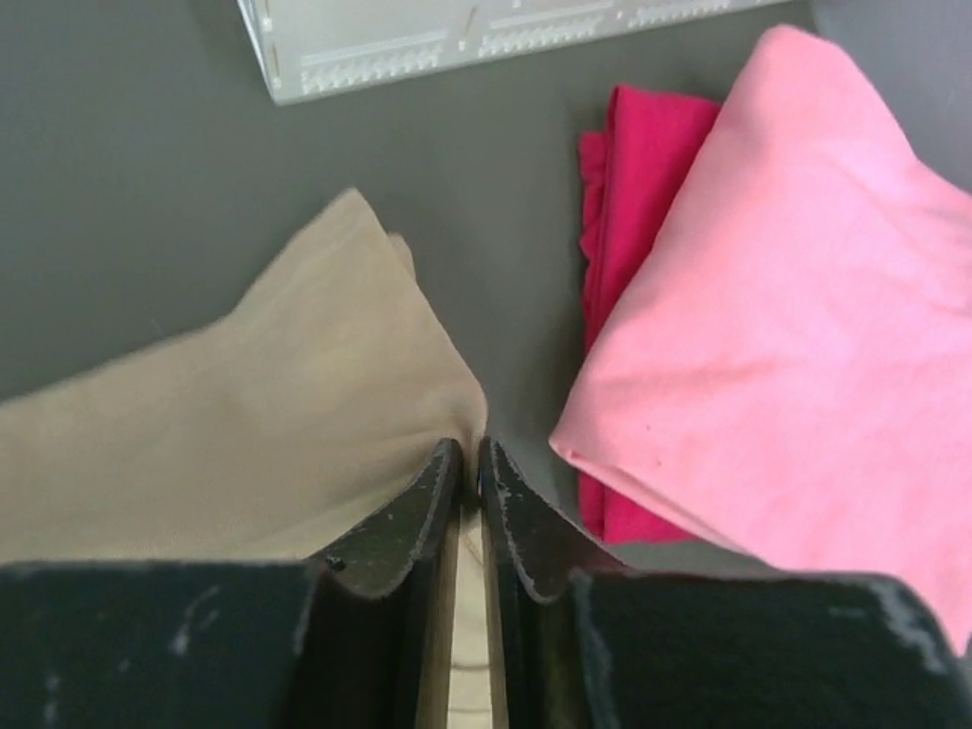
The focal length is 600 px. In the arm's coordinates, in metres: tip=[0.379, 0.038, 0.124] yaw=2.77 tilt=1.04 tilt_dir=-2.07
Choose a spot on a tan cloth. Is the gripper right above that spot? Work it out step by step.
Tan cloth: pixel (245, 439)
Where the gripper would land: (420, 454)
Gap right in the picture ≈ -0.068 m
Gap up in the picture ≈ 0.005 m
Picture right, in the arm's axes = (cos(yaw), sin(yaw)) = (cos(2.77), sin(2.77)) = (-0.932, 0.363)
Picture up, in the arm's axes = (-sin(yaw), cos(yaw)) = (-0.363, -0.932)
Move = gap right * picture right + gap up * picture up = -0.068 * (-0.932, 0.363) + 0.005 * (-0.363, -0.932) = (0.062, -0.029) m
Target = tip + move = (0.379, 0.038) + (0.062, -0.029) = (0.441, 0.009) m
Distance to move = sqrt(0.062^2 + (-0.029)^2) = 0.068 m
Lined up (within 0.02 m)? 0.068 >= 0.02, so no
